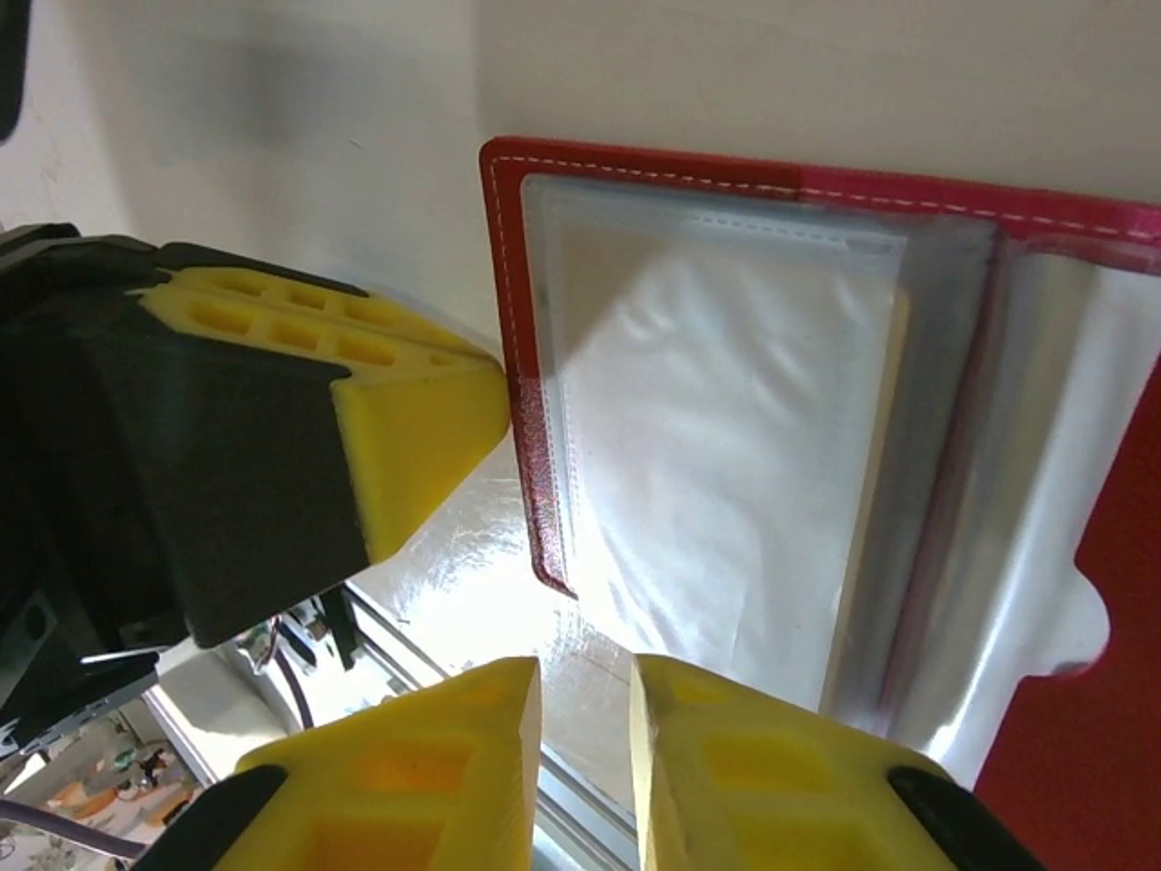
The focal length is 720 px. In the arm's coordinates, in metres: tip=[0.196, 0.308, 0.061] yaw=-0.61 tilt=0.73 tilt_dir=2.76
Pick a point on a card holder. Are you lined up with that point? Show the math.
Card holder: pixel (780, 452)
Where the gripper would land, going straight down: (735, 545)
Error right in the image ≈ 0.005 m
Error up in the image ≈ 0.021 m
Image right, in the arm's axes = (cos(yaw), sin(yaw)) = (cos(-0.61), sin(-0.61)) = (0.820, -0.573)
Image up, in the arm's axes = (-sin(yaw), cos(yaw)) = (0.573, 0.820)
Move = error right * image right + error up * image up = 0.005 * (0.820, -0.573) + 0.021 * (0.573, 0.820) = (0.016, 0.014) m
Target = tip + move = (0.196, 0.308) + (0.016, 0.014) = (0.212, 0.322) m
Length of the move = sqrt(0.016^2 + 0.014^2) = 0.021 m
Lined up (within 0.02 m)? 0.021 >= 0.02, so no
